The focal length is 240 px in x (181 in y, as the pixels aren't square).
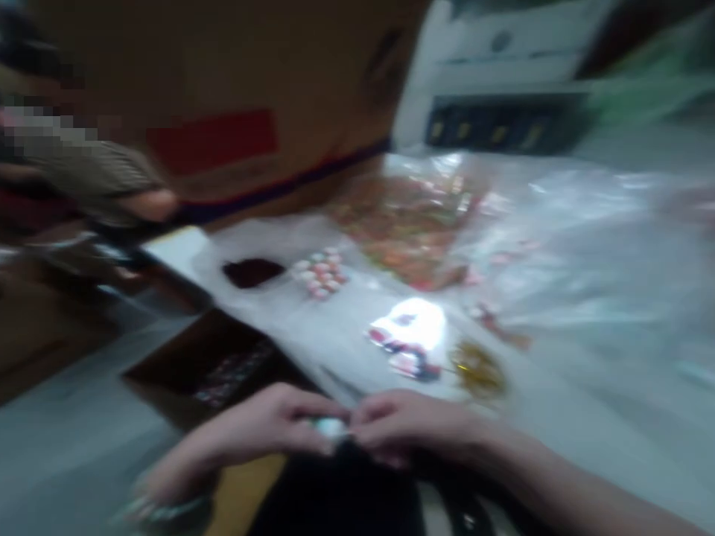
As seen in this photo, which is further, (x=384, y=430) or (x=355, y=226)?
(x=355, y=226)

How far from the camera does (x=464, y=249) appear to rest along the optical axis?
494mm

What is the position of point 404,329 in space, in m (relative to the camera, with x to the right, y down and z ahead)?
(0.082, 0.142, 0.416)

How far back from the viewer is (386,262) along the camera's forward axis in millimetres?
530

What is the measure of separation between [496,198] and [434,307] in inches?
14.38

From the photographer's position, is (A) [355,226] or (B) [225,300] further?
(A) [355,226]

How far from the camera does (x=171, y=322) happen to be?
3.998 feet

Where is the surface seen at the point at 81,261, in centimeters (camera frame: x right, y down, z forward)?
(-147.8, -4.6, 120.3)

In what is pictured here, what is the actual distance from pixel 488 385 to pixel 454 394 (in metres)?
0.05

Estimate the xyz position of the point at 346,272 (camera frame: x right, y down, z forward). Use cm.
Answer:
(-2.4, 1.4, 52.7)

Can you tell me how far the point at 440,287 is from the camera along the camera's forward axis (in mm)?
486

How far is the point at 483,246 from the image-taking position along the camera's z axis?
0.49 m

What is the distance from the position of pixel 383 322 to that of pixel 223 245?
1.355 ft

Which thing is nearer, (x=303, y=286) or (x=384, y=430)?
(x=384, y=430)

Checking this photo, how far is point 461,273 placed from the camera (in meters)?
0.48

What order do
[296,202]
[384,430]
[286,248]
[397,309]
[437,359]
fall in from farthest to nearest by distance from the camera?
[296,202] → [286,248] → [397,309] → [437,359] → [384,430]

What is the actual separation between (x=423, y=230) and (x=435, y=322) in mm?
349

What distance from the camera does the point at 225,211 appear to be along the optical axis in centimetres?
56.3

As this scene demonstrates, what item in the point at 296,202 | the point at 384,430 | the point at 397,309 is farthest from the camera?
the point at 296,202

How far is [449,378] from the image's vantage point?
0.35m

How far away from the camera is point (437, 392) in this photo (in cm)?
33.2

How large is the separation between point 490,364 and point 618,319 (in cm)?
18.7

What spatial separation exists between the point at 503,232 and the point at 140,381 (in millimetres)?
902
